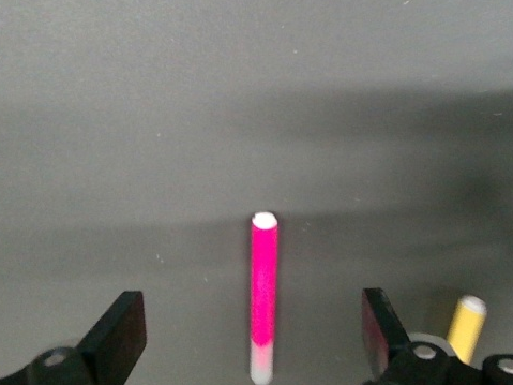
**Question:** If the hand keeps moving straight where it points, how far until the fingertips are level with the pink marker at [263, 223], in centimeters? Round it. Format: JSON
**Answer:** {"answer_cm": 10}

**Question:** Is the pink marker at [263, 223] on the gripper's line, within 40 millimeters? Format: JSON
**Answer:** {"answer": true}

